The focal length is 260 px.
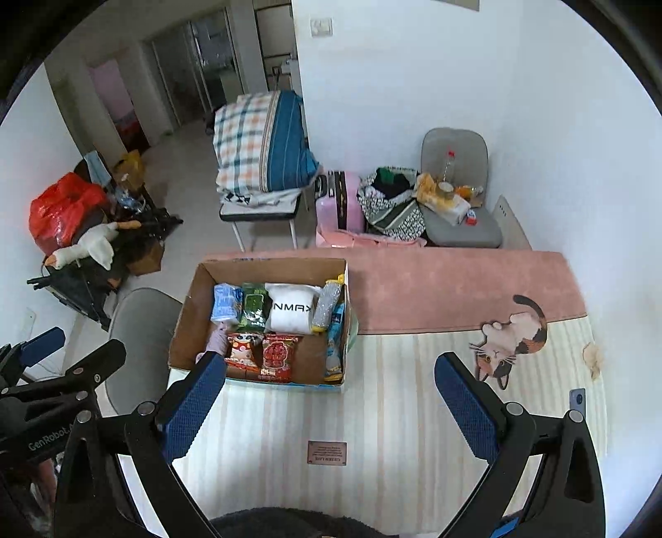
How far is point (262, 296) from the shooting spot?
0.55 metres

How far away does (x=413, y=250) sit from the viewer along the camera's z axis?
0.66 m

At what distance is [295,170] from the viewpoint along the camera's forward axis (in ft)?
3.76

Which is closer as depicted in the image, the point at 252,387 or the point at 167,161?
the point at 252,387

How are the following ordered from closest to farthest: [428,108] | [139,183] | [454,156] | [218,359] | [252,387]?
[218,359], [252,387], [428,108], [454,156], [139,183]

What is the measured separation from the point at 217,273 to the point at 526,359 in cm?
78.0

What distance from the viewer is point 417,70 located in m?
0.78

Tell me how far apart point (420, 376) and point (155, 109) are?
507.2 cm

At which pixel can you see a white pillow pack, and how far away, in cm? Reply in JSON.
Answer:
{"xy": [289, 313], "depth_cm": 51.1}

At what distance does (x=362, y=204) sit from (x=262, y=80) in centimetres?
331.6

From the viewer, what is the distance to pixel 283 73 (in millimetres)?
1830

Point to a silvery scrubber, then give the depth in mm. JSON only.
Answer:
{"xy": [327, 304], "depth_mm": 514}

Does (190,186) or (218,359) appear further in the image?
(190,186)

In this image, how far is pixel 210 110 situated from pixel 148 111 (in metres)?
1.20

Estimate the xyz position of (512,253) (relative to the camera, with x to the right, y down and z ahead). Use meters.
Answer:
(0.560, -0.085, 0.632)

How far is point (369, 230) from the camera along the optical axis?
1.23 meters

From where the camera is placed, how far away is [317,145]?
118.9 centimetres

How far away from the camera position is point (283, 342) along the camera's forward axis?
1.650 ft

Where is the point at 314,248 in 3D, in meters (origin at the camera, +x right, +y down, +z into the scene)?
(-0.037, -0.087, 0.683)

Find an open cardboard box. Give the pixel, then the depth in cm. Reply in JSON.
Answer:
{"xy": [181, 330], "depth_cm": 46.1}
